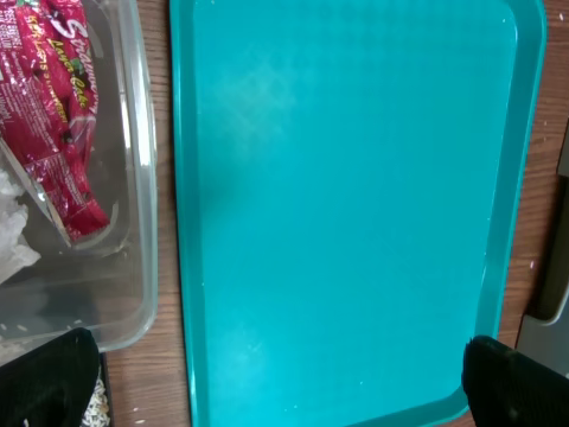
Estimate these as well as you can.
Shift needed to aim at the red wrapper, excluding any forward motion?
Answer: 13.7 centimeters to the left, then 6.6 centimeters up
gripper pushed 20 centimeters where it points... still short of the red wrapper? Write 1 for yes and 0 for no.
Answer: 0
